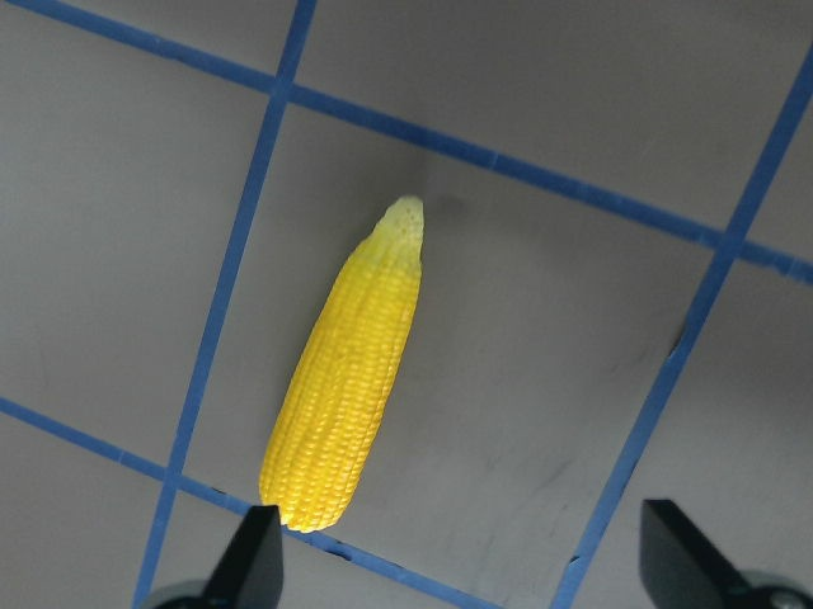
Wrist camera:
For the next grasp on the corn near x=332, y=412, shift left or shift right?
left

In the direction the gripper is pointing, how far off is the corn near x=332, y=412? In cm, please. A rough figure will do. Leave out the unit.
13

